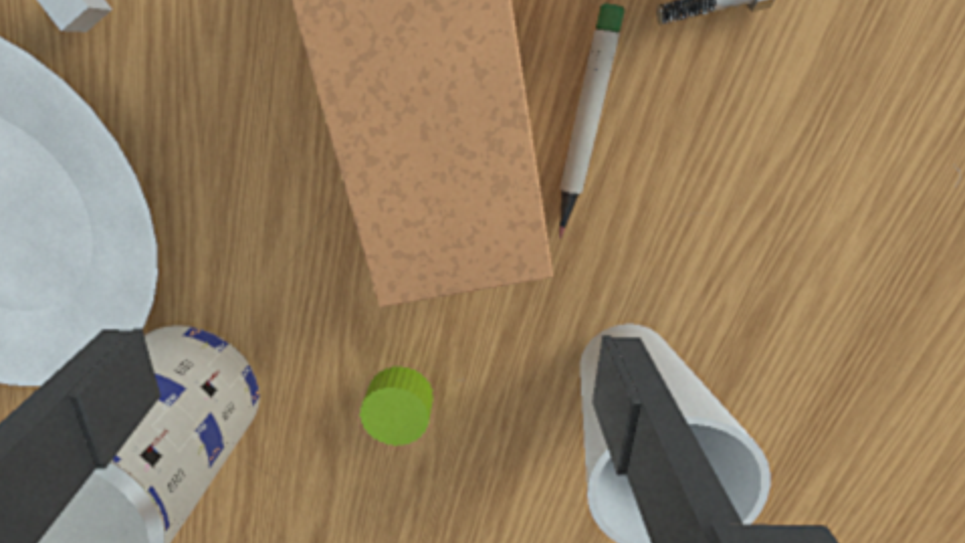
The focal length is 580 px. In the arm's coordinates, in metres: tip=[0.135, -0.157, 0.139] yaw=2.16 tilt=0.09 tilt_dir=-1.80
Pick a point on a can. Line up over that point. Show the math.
Can: at (154, 465)
Going straight down, the gripper lands at: (418, 255)
Gap right in the image: about -0.103 m
Gap up in the image: about -0.083 m
Image right, in the arm's axes = (cos(yaw), sin(yaw)) = (cos(2.16), sin(2.16)) = (-0.556, 0.831)
Image up, in the arm's axes = (-sin(yaw), cos(yaw)) = (-0.831, -0.556)
Move = gap right * image right + gap up * image up = -0.103 * (-0.556, 0.831) + (-0.083) * (-0.831, -0.556) = (0.126, -0.039) m
Target = tip + move = (0.135, -0.157) + (0.126, -0.039) = (0.261, -0.196) m
Length of the move = sqrt(0.126^2 + (-0.039)^2) = 0.132 m
Already lined up (within 0.02 m)? 0.132 >= 0.02, so no
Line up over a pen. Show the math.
Pen: at (590, 107)
Going straight down, the gripper lands at: (418, 255)
Gap right in the image: about 0.066 m
Gap up in the image: about 0.048 m
Image right, in the arm's axes = (cos(yaw), sin(yaw)) = (cos(2.16), sin(2.16)) = (-0.556, 0.831)
Image up, in the arm's axes = (-sin(yaw), cos(yaw)) = (-0.831, -0.556)
Move = gap right * image right + gap up * image up = 0.066 * (-0.556, 0.831) + 0.048 * (-0.831, -0.556) = (-0.077, 0.028) m
Target = tip + move = (0.135, -0.157) + (-0.077, 0.028) = (0.058, -0.129) m
Length of the move = sqrt((-0.077)^2 + 0.028^2) = 0.082 m
Already lined up (within 0.02 m)? 0.082 >= 0.02, so no
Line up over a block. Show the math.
Block: at (71, 1)
Going straight down, the gripper lands at: (418, 255)
Gap right in the image: about -0.146 m
Gap up in the image: about 0.086 m
Image right, in the arm's axes = (cos(yaw), sin(yaw)) = (cos(2.16), sin(2.16)) = (-0.556, 0.831)
Image up, in the arm's axes = (-sin(yaw), cos(yaw)) = (-0.831, -0.556)
Move = gap right * image right + gap up * image up = -0.146 * (-0.556, 0.831) + 0.086 * (-0.831, -0.556) = (0.010, -0.169) m
Target = tip + move = (0.135, -0.157) + (0.010, -0.169) = (0.145, -0.326) m
Length of the move = sqrt(0.010^2 + (-0.169)^2) = 0.169 m
Already lined up (within 0.02 m)? 0.169 >= 0.02, so no
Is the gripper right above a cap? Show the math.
Cap: at (396, 406)
Going straight down, the gripper lands at: (418, 255)
Gap right in the image: about -0.018 m
Gap up in the image: about -0.097 m
Image right, in the arm's axes = (cos(yaw), sin(yaw)) = (cos(2.16), sin(2.16)) = (-0.556, 0.831)
Image up, in the arm's axes = (-sin(yaw), cos(yaw)) = (-0.831, -0.556)
Move = gap right * image right + gap up * image up = -0.018 * (-0.556, 0.831) + (-0.097) * (-0.831, -0.556) = (0.091, 0.039) m
Target = tip + move = (0.135, -0.157) + (0.091, 0.039) = (0.226, -0.118) m
Length of the move = sqrt(0.091^2 + 0.039^2) = 0.099 m
Lined up (within 0.02 m)? 0.099 >= 0.02, so no
